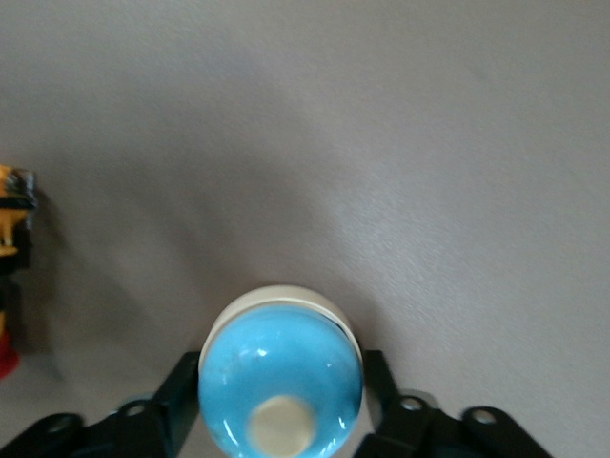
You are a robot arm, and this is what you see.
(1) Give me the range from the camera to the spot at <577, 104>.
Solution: Its depth is about 14.5 cm.
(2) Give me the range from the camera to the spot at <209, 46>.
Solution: Its depth is about 13.5 cm.
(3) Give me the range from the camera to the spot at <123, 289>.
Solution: Its depth is about 14.3 cm.
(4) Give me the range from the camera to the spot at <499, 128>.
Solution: Its depth is about 14.5 cm.
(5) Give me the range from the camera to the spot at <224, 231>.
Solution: Its depth is about 14.3 cm.
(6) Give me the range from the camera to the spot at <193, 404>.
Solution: Its depth is about 13.8 cm.
